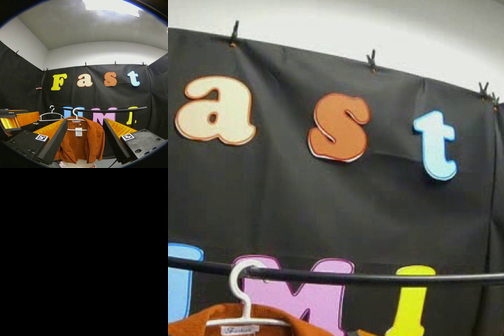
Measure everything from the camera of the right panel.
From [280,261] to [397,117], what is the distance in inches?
24.70

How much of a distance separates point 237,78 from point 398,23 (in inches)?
50.96

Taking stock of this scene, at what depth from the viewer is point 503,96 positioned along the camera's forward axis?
1365mm

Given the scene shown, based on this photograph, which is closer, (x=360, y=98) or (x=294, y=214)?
(x=294, y=214)

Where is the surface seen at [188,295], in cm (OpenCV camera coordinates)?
(-34.8, 35.8, 78.8)

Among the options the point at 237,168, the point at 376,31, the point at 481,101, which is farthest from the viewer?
the point at 376,31

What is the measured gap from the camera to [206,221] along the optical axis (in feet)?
2.843

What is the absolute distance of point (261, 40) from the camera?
3.679ft

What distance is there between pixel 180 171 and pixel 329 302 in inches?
22.02

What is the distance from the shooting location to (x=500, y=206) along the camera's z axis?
1028 millimetres

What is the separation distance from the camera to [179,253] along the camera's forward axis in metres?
0.811

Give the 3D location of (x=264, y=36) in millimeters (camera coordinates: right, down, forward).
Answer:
(-224, -500, 1137)

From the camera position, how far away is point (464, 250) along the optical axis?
110.1 cm

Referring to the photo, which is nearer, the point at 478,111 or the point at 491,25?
the point at 478,111

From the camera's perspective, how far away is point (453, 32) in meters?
2.006

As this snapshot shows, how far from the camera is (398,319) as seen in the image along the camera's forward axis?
997 mm

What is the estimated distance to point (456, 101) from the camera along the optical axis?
1.265 metres

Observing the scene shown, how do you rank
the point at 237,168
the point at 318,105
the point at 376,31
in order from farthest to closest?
the point at 376,31 > the point at 318,105 > the point at 237,168

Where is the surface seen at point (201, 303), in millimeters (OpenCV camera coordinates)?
(-316, 383, 797)

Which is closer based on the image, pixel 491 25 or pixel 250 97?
pixel 250 97

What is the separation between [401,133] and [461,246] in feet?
1.479

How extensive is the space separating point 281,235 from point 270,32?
76.6 centimetres

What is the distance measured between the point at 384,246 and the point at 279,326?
62.2cm
